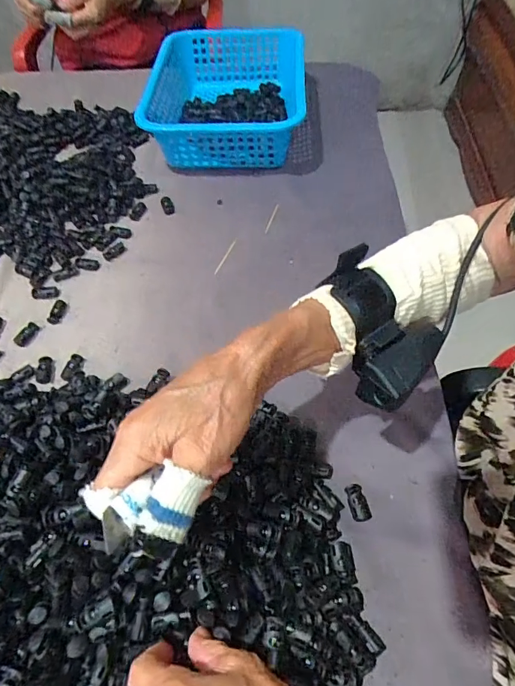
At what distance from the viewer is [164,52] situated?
699 millimetres

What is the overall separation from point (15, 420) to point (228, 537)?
0.679ft

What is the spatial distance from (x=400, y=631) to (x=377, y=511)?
81 mm

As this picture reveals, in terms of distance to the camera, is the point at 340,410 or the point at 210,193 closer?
the point at 340,410

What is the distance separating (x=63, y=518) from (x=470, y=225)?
362mm

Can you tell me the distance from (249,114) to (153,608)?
2.112 ft

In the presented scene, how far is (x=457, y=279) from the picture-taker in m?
0.31

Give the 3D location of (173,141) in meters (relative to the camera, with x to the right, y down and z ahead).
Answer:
(-0.111, -0.267, 0.573)

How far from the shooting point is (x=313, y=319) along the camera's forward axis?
267 mm

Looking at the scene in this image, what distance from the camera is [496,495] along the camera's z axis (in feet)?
1.04

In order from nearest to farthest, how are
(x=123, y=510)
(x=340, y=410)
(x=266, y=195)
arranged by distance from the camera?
(x=123, y=510) → (x=340, y=410) → (x=266, y=195)

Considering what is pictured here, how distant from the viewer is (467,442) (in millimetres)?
357

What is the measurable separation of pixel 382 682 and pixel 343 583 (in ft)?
0.20

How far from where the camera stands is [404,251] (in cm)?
31.6

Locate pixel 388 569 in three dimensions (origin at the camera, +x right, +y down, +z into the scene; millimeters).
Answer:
(98, 171, 325)

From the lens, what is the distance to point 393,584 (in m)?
0.32

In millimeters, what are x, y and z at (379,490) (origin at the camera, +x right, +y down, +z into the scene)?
(101, 123, 360)

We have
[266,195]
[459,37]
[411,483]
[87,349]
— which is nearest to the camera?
[411,483]

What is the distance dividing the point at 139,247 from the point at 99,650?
16.13 inches

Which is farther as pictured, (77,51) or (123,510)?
(77,51)

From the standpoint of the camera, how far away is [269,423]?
37.4 centimetres

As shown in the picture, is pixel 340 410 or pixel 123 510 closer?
pixel 123 510

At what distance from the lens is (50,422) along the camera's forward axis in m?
0.36
